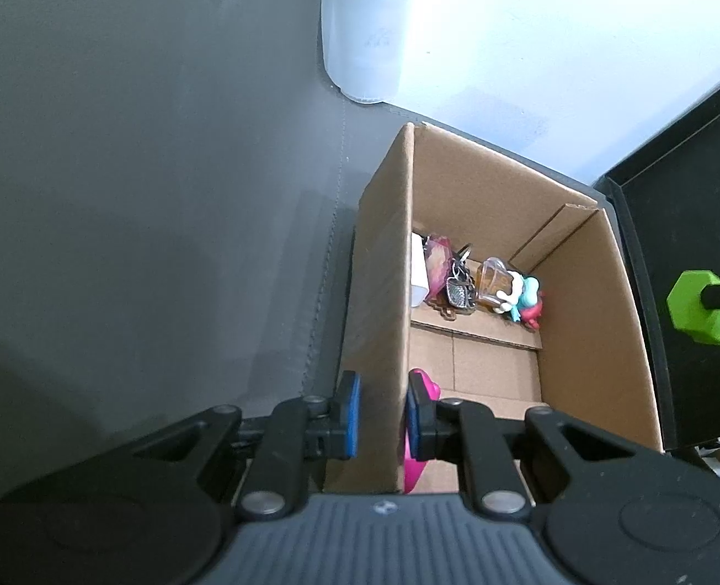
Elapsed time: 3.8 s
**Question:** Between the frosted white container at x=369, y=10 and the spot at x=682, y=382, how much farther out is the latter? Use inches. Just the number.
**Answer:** 2.8

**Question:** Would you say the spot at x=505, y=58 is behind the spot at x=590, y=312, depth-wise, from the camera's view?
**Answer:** Yes.

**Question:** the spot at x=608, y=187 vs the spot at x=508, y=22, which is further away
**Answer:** spot at x=608, y=187

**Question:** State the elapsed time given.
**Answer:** 3.8 s

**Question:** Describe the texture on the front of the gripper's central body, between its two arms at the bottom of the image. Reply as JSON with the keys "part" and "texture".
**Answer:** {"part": "gripper central body", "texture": "parallel ridges"}

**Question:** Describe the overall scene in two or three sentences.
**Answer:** A black two-fingered gripper with blue pads is positioned at the wall of an open cardboard box. Inside the box are several small items, including a bright pink object near the gripper and a cluster of trinkets at the far end. The box sits on a dark grey surface, with a bright green object on the right and a translucent whitish object at the top.

